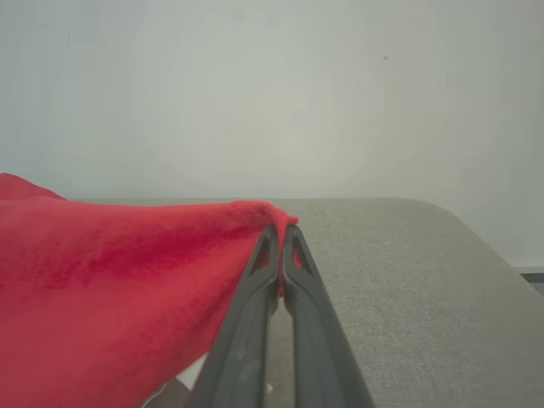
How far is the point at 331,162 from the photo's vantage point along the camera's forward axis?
0.58 metres

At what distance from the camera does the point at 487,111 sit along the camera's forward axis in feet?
1.71

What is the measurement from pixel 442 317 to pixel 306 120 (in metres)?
0.42

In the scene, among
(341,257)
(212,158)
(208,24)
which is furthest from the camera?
(212,158)

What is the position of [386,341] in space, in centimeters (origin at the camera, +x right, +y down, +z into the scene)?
(9.2, 11.1, 20.9)

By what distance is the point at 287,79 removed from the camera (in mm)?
521

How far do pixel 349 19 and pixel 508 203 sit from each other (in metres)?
0.53

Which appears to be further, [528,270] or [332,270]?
[528,270]

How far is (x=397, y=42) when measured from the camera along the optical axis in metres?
0.49

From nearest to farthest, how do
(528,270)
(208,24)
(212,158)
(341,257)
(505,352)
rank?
(505,352), (341,257), (208,24), (212,158), (528,270)

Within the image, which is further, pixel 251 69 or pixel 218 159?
pixel 218 159

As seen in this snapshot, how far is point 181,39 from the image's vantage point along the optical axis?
0.50 m

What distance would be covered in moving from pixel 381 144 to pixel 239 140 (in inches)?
11.25

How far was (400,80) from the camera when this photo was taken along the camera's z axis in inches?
20.08

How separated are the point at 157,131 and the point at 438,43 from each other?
0.54 m

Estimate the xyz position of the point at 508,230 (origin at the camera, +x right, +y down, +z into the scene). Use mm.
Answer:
(580, 63, 629)

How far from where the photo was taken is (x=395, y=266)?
0.29 metres

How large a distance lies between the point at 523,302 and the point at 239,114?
511mm

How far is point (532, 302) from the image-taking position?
250mm

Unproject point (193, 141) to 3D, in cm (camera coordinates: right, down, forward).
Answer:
(-15.5, -12.2, 57.5)

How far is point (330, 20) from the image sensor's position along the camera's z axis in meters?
0.48

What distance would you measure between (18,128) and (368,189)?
720mm

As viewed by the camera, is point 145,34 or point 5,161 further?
point 5,161
